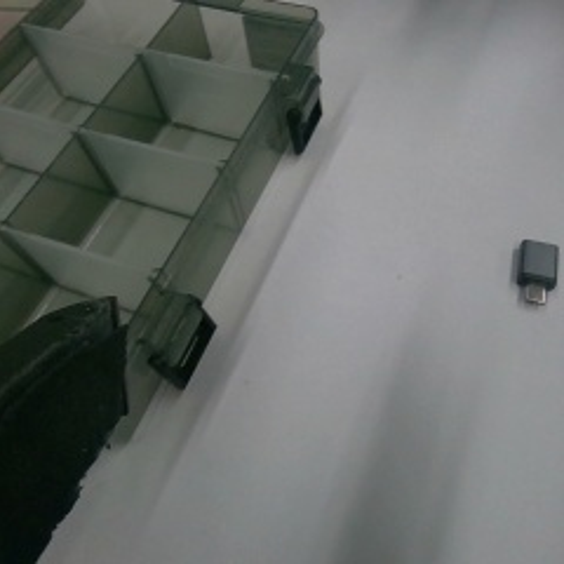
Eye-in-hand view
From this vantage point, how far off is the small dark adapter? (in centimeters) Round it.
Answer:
Relative to the camera, the small dark adapter sits at a depth of 20 cm.
